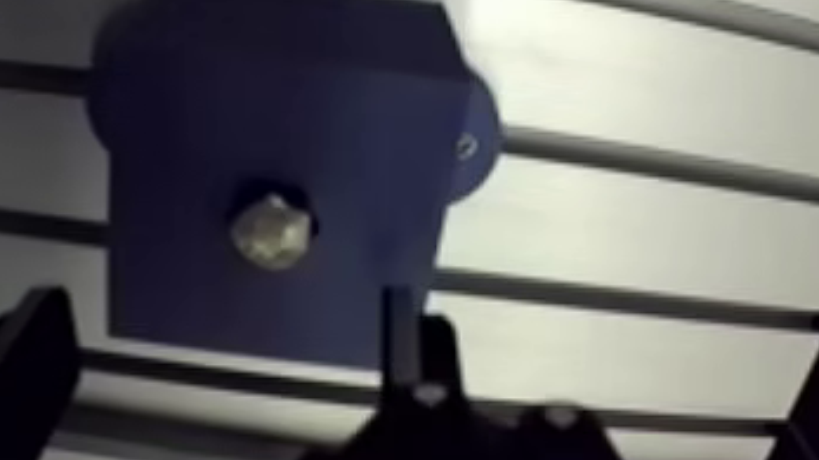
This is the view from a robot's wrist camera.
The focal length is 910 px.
The small bright metal bolt at (270, 230): how wide? Roughly is fine. Answer in a sentence.
Edge to edge, the small bright metal bolt at (270, 230) spans 16 mm.

